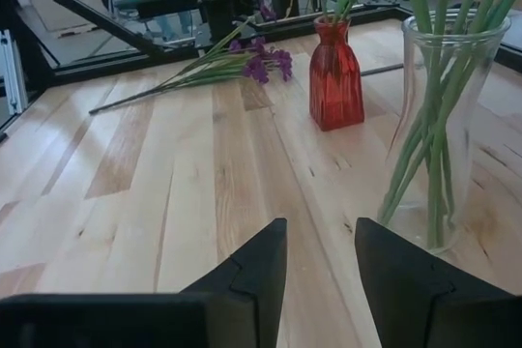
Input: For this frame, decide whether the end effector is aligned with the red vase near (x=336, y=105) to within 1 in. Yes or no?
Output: no
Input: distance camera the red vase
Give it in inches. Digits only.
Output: 13.6
